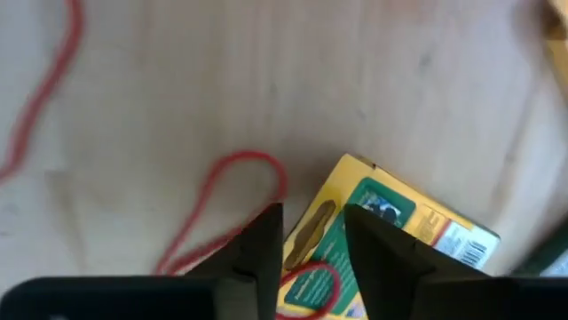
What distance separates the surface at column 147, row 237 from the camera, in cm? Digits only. 10.4
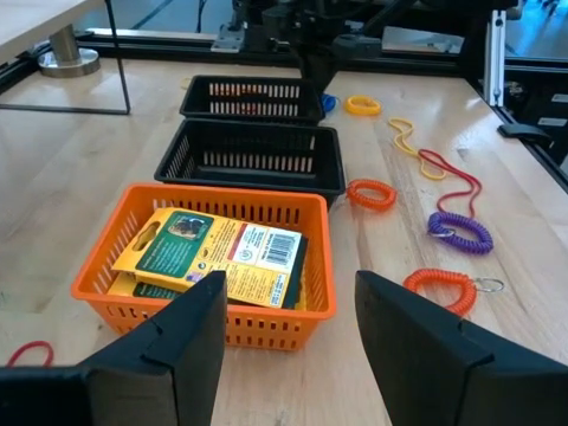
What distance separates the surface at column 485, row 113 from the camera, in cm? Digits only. 57.6
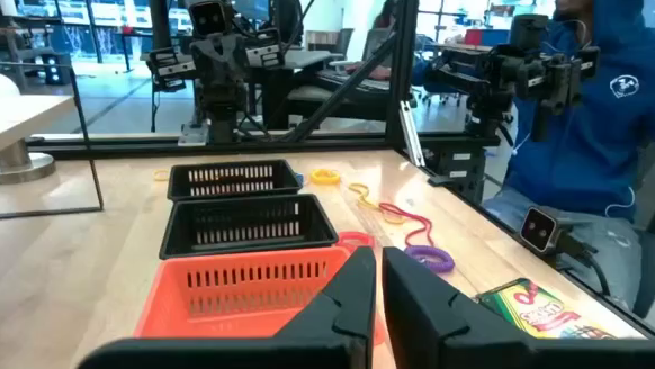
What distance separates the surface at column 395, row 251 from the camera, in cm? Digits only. 10.1
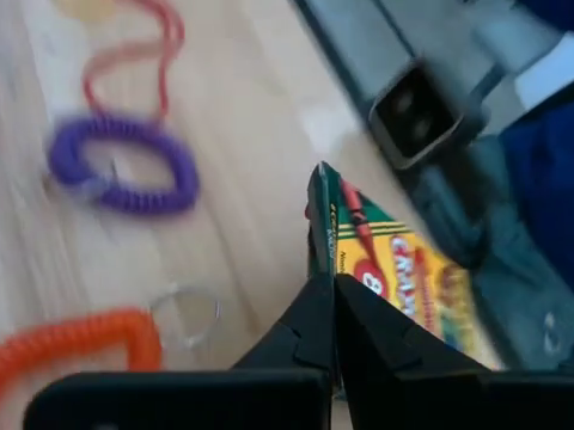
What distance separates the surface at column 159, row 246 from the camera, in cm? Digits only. 14.4
